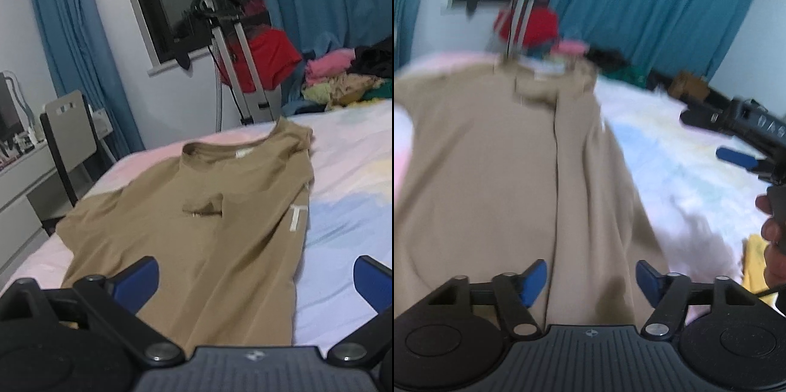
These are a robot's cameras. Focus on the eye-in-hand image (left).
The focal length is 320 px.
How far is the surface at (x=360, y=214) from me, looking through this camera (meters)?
About 0.344 meters.
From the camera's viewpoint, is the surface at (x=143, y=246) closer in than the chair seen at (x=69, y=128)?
Yes
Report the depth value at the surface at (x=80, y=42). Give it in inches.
It's about 73.6 inches away.
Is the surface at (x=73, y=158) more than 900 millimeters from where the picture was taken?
Yes
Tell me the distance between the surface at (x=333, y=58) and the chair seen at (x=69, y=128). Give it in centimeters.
About 132.9 centimeters apart.
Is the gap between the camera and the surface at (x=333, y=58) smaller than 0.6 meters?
No
